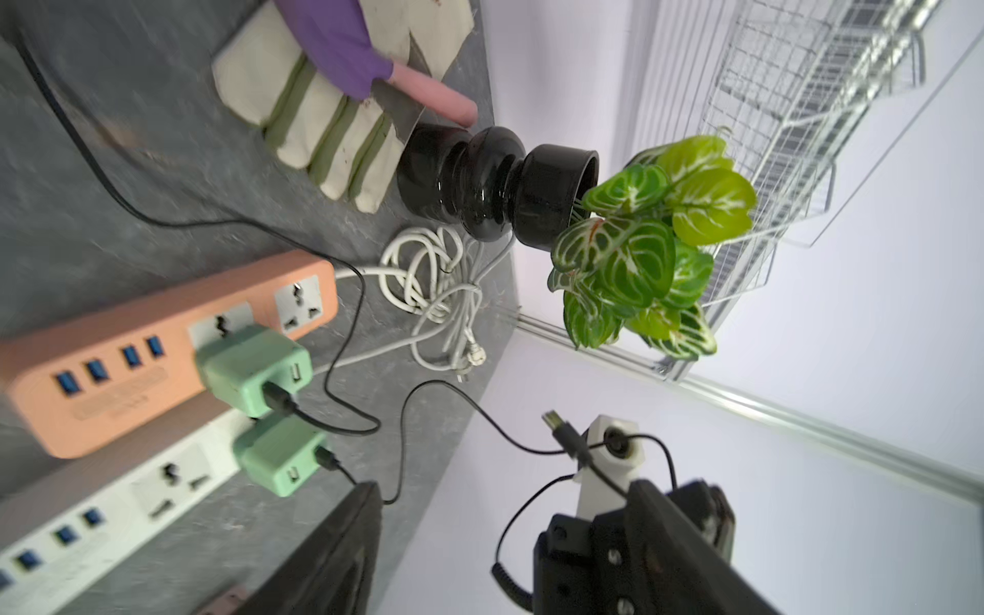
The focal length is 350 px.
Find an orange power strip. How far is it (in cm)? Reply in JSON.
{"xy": [94, 374], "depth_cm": 16.0}
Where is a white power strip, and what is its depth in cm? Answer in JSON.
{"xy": [114, 481], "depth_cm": 17.8}
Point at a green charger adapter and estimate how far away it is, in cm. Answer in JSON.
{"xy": [254, 357], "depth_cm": 19.5}
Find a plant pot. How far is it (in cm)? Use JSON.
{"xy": [469, 180], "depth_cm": 30.9}
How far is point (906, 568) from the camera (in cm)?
60.2
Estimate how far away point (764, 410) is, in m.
0.736
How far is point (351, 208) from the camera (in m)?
0.304
